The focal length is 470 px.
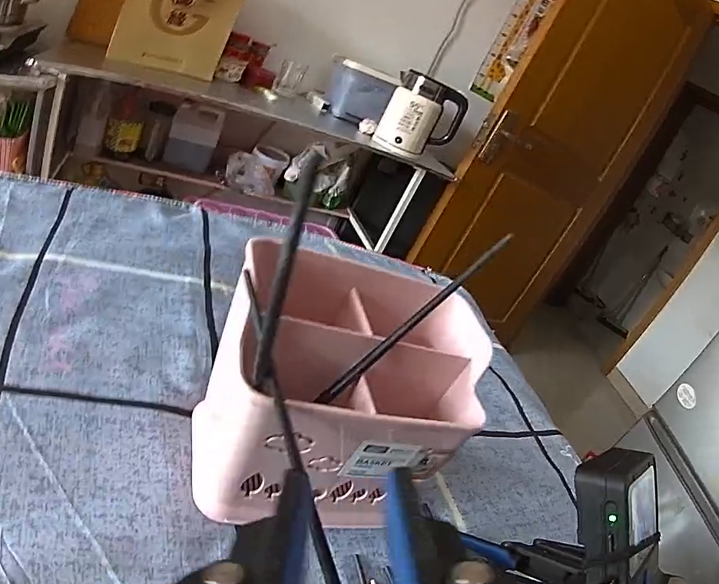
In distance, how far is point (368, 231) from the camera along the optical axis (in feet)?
5.11

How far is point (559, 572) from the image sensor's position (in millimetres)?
241

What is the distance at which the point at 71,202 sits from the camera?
43.6 centimetres

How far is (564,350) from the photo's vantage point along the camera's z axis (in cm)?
271.5

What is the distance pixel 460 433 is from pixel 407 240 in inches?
51.33

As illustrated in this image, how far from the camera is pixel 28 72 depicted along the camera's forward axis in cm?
80.7

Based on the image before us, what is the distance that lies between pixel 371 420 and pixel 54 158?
47.63 inches

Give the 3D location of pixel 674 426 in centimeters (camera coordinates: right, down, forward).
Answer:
(71.8, 27.4, 86.7)

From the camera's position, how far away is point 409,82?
3.968 ft

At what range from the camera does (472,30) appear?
1.54 m

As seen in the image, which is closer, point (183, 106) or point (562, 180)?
point (183, 106)

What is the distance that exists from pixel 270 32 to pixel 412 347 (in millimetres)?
1426

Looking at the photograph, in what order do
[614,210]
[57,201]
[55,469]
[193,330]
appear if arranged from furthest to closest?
[614,210], [57,201], [193,330], [55,469]

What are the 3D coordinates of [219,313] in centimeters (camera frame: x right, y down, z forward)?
(-12.2, 1.7, 40.2)

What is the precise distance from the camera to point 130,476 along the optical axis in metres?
0.24

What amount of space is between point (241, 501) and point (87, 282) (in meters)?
0.24

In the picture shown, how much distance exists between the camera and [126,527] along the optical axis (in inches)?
8.35

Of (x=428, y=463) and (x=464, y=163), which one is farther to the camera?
(x=464, y=163)

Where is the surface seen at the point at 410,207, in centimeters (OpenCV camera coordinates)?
(15.7, -26.1, 144.1)

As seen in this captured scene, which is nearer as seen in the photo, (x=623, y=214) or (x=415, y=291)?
(x=415, y=291)

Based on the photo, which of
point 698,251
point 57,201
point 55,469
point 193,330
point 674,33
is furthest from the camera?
point 698,251

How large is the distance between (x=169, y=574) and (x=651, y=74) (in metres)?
1.95

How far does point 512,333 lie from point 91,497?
80.42 inches
